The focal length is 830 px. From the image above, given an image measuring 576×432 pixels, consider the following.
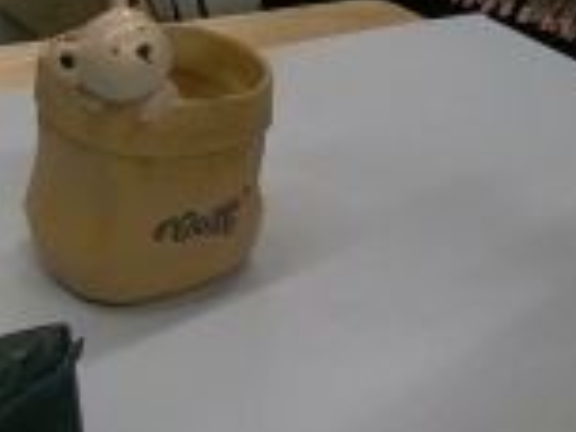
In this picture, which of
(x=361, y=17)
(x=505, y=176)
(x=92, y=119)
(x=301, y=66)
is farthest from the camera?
(x=361, y=17)

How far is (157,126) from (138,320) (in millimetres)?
73

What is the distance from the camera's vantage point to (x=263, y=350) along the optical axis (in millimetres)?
293

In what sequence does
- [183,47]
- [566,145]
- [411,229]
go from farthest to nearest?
[566,145]
[411,229]
[183,47]

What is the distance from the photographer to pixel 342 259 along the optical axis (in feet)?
1.144

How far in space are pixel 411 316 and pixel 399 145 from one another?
14.9 cm

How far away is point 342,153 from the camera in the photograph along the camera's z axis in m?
0.432

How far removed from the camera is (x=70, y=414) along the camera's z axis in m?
0.089

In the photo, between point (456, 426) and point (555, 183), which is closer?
point (456, 426)

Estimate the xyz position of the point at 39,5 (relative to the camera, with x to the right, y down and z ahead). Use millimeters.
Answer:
(-551, -468, 1989)

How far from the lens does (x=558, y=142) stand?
48.6 cm

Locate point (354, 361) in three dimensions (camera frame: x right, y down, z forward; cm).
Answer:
(2.5, 5.3, 29.4)

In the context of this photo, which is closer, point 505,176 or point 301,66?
point 505,176

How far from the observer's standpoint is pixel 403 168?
1.405ft

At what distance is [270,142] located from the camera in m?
0.432

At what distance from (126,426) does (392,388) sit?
0.298 feet

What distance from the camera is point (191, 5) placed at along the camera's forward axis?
1947 mm

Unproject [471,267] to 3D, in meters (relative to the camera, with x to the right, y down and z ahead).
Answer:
(0.082, 0.023, 0.357)

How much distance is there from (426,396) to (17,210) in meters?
0.181

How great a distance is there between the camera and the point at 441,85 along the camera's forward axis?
0.535m

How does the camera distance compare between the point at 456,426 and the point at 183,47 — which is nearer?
the point at 456,426

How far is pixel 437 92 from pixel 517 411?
282 millimetres

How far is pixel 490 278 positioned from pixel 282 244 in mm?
91
